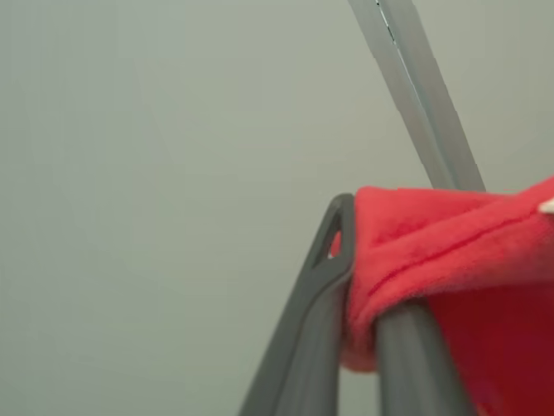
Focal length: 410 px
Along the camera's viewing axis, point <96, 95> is 46.4 centimetres out.
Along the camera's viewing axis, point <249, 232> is 51.9 centimetres out.
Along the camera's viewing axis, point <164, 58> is 45.7 centimetres out.
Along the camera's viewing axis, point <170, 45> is 45.3 centimetres out.
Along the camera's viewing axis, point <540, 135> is 51.2 centimetres out.
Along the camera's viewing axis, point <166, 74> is 46.2 centimetres out.
